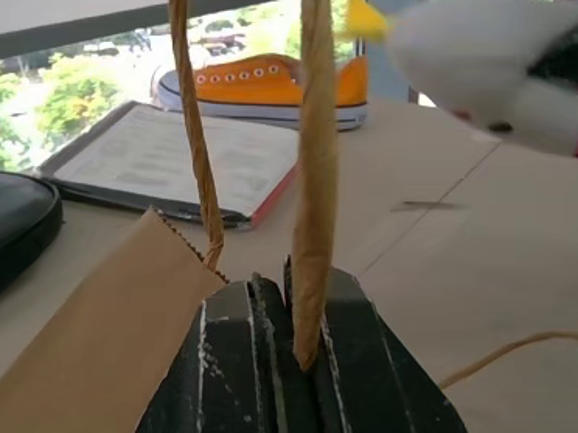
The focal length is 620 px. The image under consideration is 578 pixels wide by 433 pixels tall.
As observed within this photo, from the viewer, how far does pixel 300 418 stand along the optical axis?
0.201 feet

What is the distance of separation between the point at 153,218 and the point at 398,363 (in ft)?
0.373

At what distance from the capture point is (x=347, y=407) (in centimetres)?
6.1

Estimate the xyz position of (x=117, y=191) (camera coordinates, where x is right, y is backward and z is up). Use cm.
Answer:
(-15.7, -55.4, 2.3)

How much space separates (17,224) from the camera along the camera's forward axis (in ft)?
1.538

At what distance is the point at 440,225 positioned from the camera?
51.0cm

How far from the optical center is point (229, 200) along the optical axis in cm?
52.0

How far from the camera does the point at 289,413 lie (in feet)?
0.201

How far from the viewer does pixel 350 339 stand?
0.069m

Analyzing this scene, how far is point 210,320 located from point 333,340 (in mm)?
14

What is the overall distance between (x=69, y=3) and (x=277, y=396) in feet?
2.875

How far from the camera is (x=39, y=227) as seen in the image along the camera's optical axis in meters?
0.481

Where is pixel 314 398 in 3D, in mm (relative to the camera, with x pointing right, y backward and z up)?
(3, -64, -19)

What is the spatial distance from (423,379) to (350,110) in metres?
0.664

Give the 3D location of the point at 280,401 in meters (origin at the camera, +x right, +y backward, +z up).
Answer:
(-0.001, -0.063, -0.019)

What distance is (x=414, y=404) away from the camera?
63 millimetres
